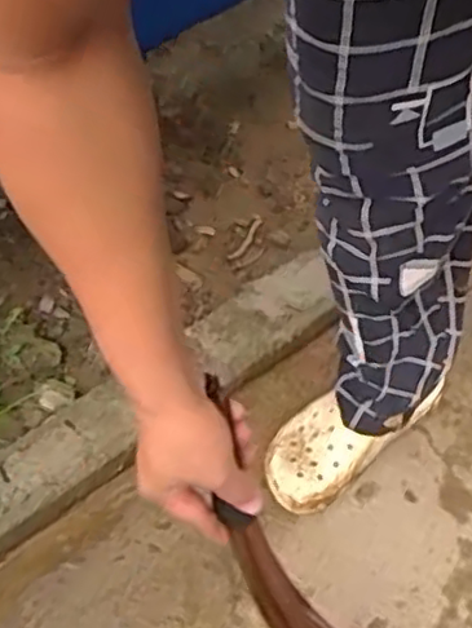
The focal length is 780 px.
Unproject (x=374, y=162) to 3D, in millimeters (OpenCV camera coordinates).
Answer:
(113, -124, 637)

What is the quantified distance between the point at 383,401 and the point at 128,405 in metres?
0.307

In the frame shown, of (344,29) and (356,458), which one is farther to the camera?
(356,458)

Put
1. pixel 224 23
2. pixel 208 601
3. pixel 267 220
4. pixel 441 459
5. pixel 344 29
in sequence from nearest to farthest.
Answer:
1. pixel 344 29
2. pixel 208 601
3. pixel 441 459
4. pixel 267 220
5. pixel 224 23

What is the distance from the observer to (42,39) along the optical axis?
0.357m

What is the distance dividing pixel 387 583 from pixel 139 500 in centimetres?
30.6

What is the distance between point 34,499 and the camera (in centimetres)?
88.9

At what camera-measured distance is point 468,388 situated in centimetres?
102.9

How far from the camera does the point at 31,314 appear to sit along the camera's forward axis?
1.065 meters

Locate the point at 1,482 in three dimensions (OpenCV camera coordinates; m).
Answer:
(-0.264, 0.191, 0.898)

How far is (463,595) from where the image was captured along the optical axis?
2.871 ft

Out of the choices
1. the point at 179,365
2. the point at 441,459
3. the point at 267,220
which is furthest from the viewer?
the point at 267,220

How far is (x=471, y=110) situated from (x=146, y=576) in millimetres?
614

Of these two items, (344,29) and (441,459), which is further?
(441,459)

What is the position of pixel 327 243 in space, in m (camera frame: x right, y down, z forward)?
(0.093, -0.071, 0.790)

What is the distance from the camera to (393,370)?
0.911m

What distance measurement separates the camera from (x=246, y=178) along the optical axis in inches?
48.40

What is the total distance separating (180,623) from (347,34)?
2.090ft

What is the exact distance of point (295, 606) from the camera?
61.8cm

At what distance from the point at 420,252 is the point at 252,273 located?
414 mm

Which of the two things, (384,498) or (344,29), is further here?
(384,498)

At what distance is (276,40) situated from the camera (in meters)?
1.362

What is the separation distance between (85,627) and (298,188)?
701mm
